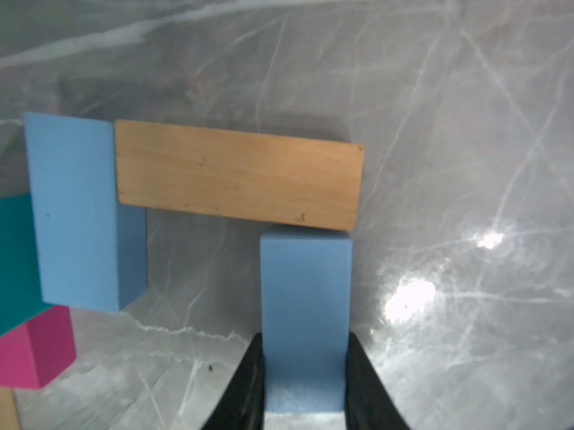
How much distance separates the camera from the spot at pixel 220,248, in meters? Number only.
0.094

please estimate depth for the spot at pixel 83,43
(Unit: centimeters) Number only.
8.3

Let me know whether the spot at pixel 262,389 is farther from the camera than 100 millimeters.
No

